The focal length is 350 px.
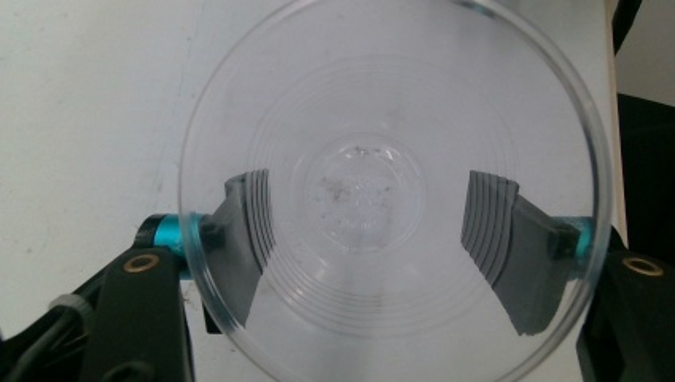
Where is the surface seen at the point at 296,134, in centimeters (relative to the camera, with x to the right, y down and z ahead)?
(-1.7, -2.4, 14.5)

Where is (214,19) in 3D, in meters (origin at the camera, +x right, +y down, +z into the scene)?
(-0.096, -0.133, 0.267)

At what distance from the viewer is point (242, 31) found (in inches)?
10.35

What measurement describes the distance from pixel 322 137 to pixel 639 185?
0.351 meters

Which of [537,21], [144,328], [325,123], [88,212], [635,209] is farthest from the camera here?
[635,209]

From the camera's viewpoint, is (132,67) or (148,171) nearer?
(148,171)

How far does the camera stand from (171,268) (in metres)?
0.068

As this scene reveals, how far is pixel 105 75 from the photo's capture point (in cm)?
25.8

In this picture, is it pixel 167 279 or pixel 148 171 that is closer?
pixel 167 279

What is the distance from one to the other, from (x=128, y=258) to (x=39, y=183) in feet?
0.769

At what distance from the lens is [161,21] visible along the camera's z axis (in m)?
0.269

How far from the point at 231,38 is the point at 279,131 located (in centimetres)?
15.8

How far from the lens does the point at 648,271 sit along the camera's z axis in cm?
6.4

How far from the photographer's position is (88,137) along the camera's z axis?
0.803 feet

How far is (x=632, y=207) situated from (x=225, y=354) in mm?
378

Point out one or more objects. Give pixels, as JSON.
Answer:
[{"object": "clear plastic cup", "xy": [382, 96]}]

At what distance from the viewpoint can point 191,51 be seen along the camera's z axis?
260 millimetres

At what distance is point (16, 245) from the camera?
226 millimetres
